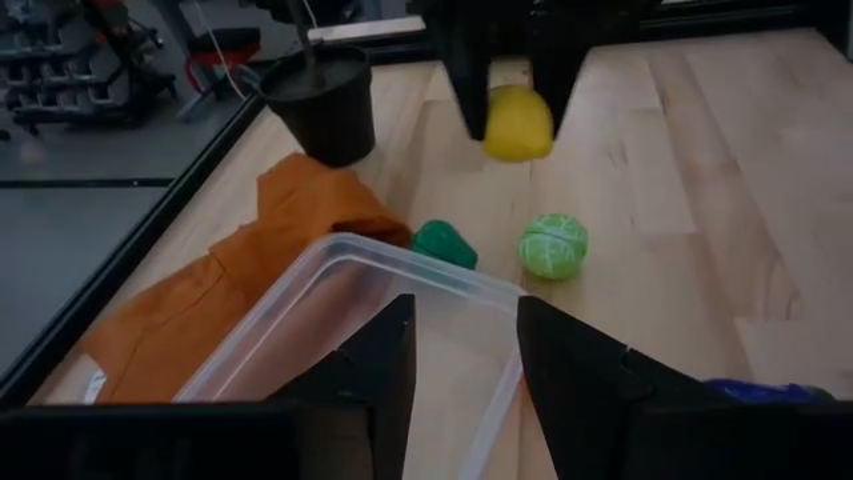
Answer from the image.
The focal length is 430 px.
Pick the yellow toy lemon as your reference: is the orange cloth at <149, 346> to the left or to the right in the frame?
Left
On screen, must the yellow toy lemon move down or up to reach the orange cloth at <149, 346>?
Down
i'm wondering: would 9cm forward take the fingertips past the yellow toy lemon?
No
